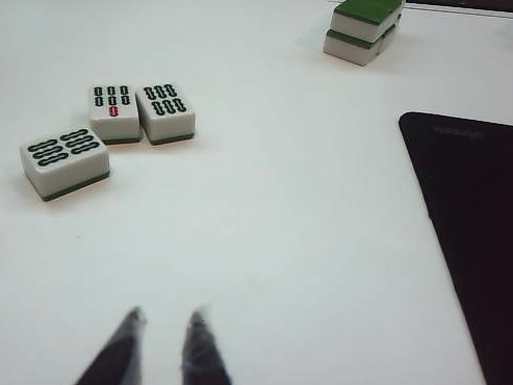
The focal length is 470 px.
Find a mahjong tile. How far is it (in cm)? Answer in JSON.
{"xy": [63, 162], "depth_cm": 27.2}
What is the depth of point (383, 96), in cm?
40.2
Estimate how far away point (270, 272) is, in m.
0.25
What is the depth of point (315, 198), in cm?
29.6
